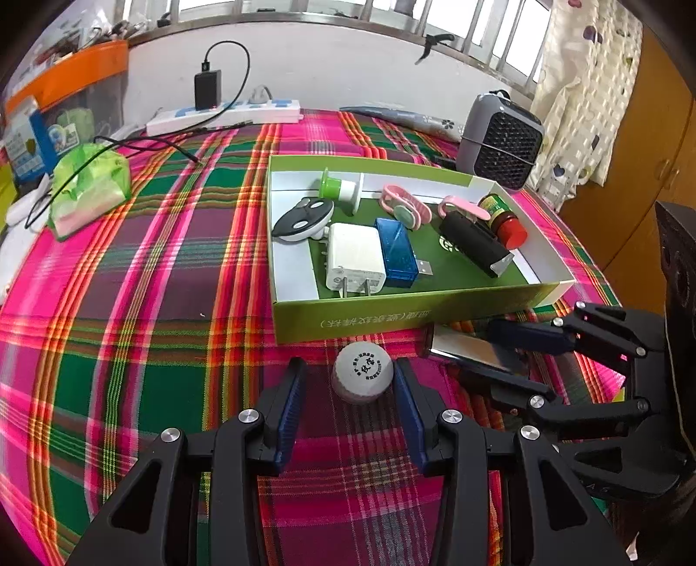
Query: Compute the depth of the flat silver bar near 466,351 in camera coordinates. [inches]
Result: The camera is 5.5 inches from the flat silver bar near 466,351.
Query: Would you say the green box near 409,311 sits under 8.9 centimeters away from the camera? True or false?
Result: false
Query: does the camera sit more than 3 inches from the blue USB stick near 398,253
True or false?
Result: true
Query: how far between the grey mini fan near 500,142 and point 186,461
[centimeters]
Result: 38.5 centimeters or so.
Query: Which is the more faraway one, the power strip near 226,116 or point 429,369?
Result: The more distant is the power strip near 226,116.
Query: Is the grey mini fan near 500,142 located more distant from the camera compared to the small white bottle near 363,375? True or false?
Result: true
